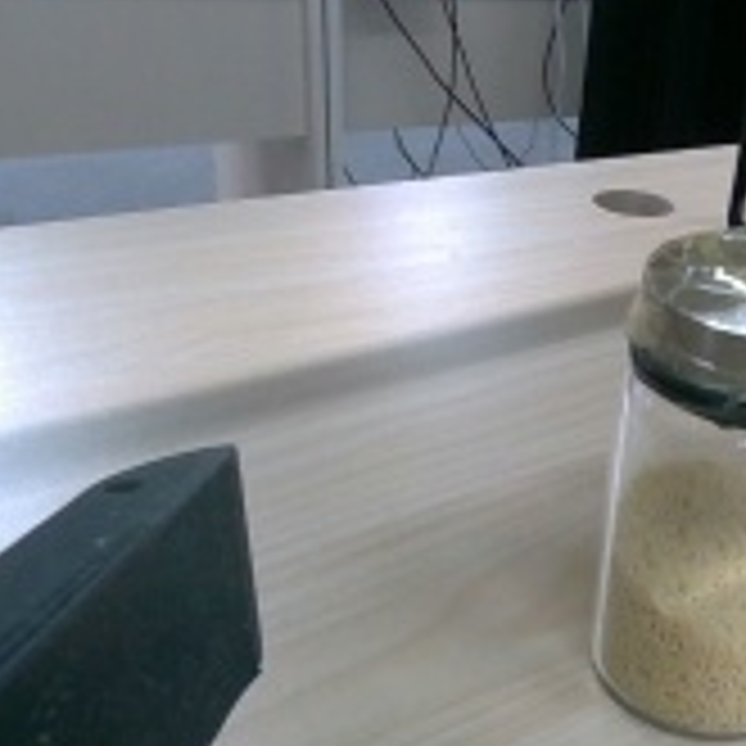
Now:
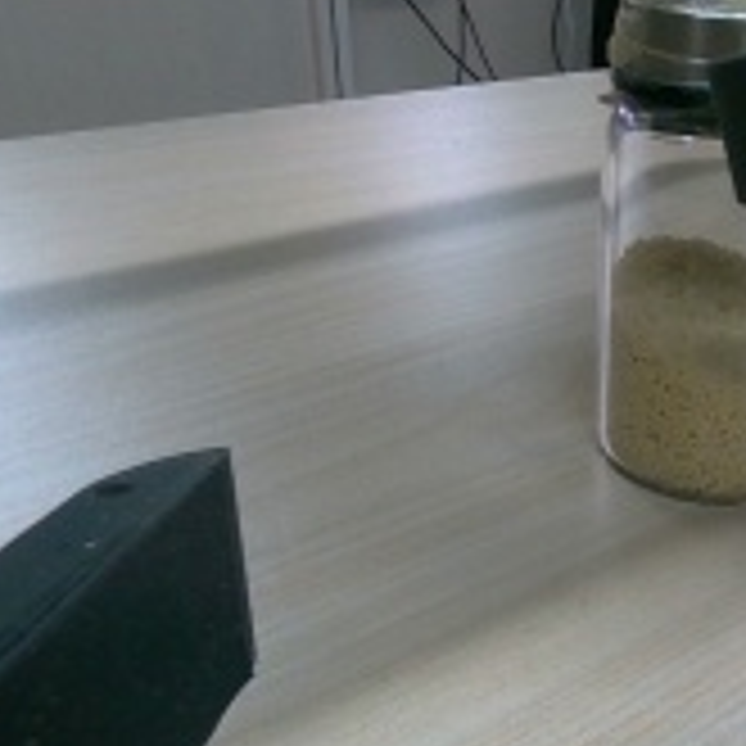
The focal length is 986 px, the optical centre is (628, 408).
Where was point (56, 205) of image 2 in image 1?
[55, 319]
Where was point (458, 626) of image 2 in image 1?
out of view
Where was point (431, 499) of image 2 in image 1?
[430, 722]
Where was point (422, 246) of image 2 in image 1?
[420, 389]
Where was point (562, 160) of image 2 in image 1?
[559, 280]
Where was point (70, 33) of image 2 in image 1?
[59, 46]
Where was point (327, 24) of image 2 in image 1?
[320, 49]
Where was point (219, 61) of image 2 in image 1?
[209, 80]
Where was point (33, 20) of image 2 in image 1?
[22, 31]
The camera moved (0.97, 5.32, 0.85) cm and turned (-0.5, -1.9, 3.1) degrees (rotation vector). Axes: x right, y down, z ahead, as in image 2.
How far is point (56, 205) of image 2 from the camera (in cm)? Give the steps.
Match in image 1: (55, 319)
Lens distortion: small
Corrected for the turn = (55, 319) rotated by (0.5, 1.9, -3.1) degrees = (93, 342)
Disparity in y = 342 − 205 = 137 px
Pixels from centre = 342 − 408 = -66 px
Depth = (focal length × move down − pixels from centre × move ahead) ÷ disparity = (986 × 5.32 − (-66) × 0.85) ÷ 137 = (5245.52 − (-56.1)) ÷ 137 = 5301.62 ÷ 137 = 38.7 cm
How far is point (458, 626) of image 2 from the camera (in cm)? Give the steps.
Match in image 1: out of view, so can't triangulate
Depth ≈ 18.9 cm
